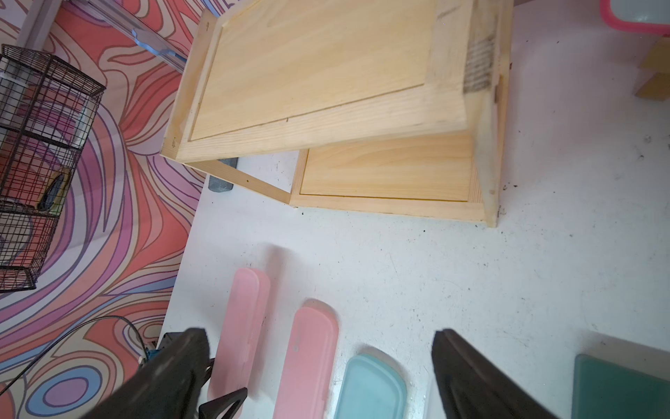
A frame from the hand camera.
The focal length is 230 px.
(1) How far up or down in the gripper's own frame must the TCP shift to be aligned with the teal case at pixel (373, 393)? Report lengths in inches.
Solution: Down by 8.8 in.
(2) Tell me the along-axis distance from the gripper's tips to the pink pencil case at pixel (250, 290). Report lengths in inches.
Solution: Approx. 9.2 in.
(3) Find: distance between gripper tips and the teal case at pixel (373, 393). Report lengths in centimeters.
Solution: approx 25.0 cm
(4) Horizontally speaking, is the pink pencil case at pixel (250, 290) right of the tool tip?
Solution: No
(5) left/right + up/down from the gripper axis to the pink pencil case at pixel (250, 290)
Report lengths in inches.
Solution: Left by 5.0 in and down by 8.0 in.
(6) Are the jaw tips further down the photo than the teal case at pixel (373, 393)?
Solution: No.
